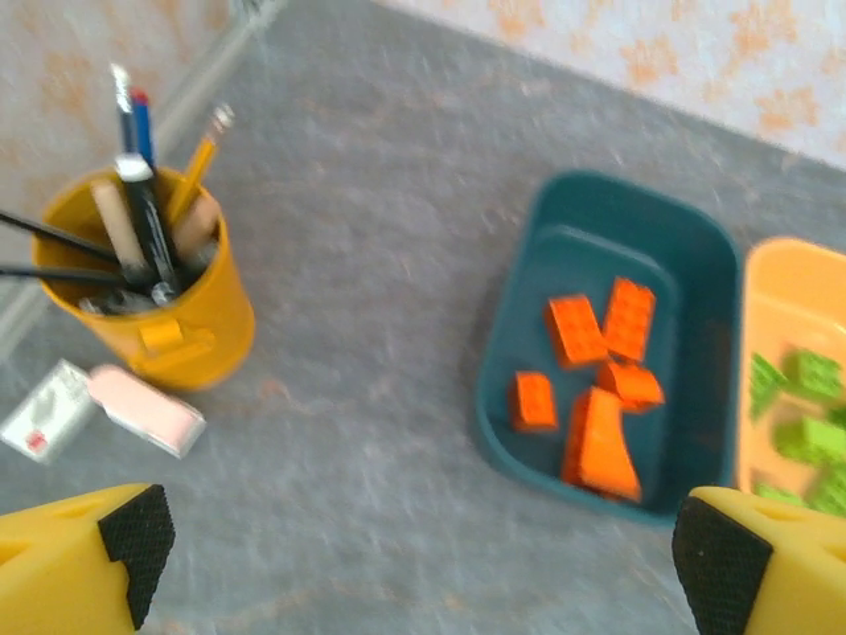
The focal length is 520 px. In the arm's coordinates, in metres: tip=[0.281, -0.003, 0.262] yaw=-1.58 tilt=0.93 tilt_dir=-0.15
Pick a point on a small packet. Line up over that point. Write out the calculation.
Small packet: at (46, 410)
Spot straight below the gripper: (356, 559)
Offset right in the picture ~ -0.195 m
Offset up in the picture ~ 0.082 m
Picture right, in the arm's axes = (cos(yaw), sin(yaw)) = (cos(-1.58), sin(-1.58)) = (-0.009, -1.000)
Picture up, in the arm's axes = (-sin(yaw), cos(yaw)) = (1.000, -0.009)
Move = offset right * picture right + offset up * picture up = -0.195 * (-0.009, -1.000) + 0.082 * (1.000, -0.009) = (0.084, 0.194) m
Goal = tip + move = (0.281, -0.003) + (0.084, 0.194) = (0.365, 0.191) m
Distance to move = sqrt(0.084**2 + 0.194**2) = 0.211 m
Lined up before moving (within 0.02 m)? 0.211 >= 0.02, so no
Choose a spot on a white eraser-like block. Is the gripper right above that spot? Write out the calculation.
White eraser-like block: at (146, 410)
Spot straight below the gripper: (356, 559)
Offset right in the picture ~ -0.131 m
Offset up in the picture ~ 0.080 m
Picture right, in the arm's axes = (cos(yaw), sin(yaw)) = (cos(-1.58), sin(-1.58)) = (-0.009, -1.000)
Picture up, in the arm's axes = (-sin(yaw), cos(yaw)) = (1.000, -0.009)
Move = offset right * picture right + offset up * picture up = -0.131 * (-0.009, -1.000) + 0.080 * (1.000, -0.009) = (0.081, 0.130) m
Goal = tip + move = (0.281, -0.003) + (0.081, 0.130) = (0.362, 0.127) m
Distance to move = sqrt(0.081**2 + 0.130**2) = 0.153 m
Lined up (within 0.02 m)? 0.153 >= 0.02, so no
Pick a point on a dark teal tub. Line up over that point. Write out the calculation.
Dark teal tub: at (510, 397)
Spot straight below the gripper: (356, 559)
Offset right in the picture ~ 0.103 m
Offset up in the picture ~ 0.105 m
Picture right, in the arm's axes = (cos(yaw), sin(yaw)) = (cos(-1.58), sin(-1.58)) = (-0.009, -1.000)
Picture up, in the arm's axes = (-sin(yaw), cos(yaw)) = (1.000, -0.009)
Move = offset right * picture right + offset up * picture up = 0.103 * (-0.009, -1.000) + 0.105 * (1.000, -0.009) = (0.104, -0.104) m
Goal = tip + move = (0.281, -0.003) + (0.104, -0.104) = (0.385, -0.107) m
Distance to move = sqrt(0.104**2 + (-0.104)**2) = 0.147 m
Lined up before moving (within 0.02 m)? 0.147 >= 0.02, so no
